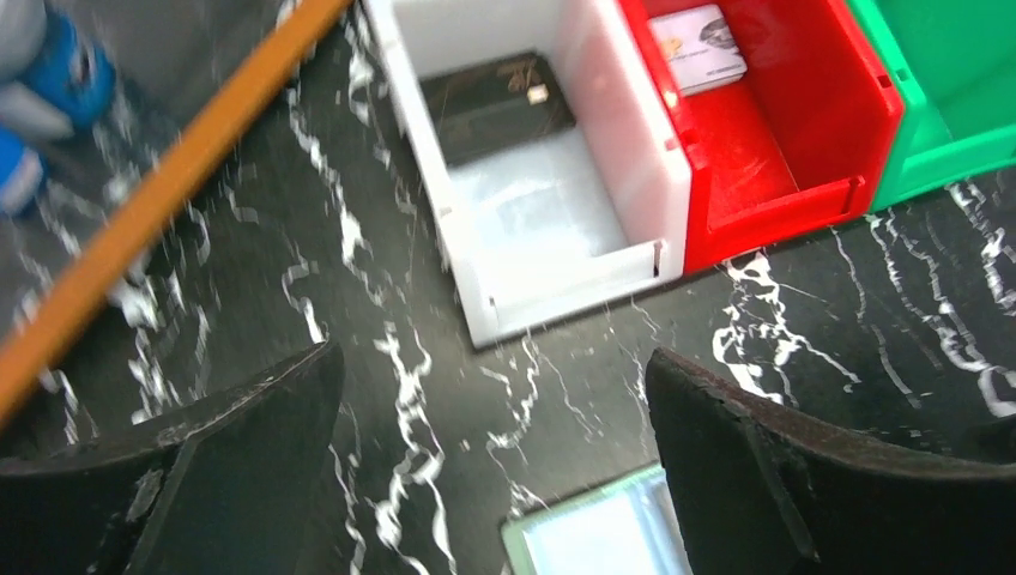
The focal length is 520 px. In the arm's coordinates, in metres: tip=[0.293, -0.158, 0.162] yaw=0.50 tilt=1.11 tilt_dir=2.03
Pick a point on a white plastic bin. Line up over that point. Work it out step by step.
White plastic bin: pixel (562, 212)
Spot straight below the gripper: (472, 384)
Error right in the image ≈ 0.053 m
Error up in the image ≈ 0.104 m
Image right, in the arm's axes = (cos(yaw), sin(yaw)) = (cos(0.50), sin(0.50)) = (0.878, 0.479)
Image up, in the arm's axes = (-sin(yaw), cos(yaw)) = (-0.479, 0.878)
Move = error right × image right + error up × image up = 0.053 × (0.878, 0.479) + 0.104 × (-0.479, 0.878) = (-0.003, 0.117) m
Goal = tip + move = (0.293, -0.158) + (-0.003, 0.117) = (0.290, -0.041) m
Length of the move = √((-0.003)² + 0.117²) = 0.117 m
Lined up to begin with (within 0.02 m)? 0.117 ≥ 0.02, so no
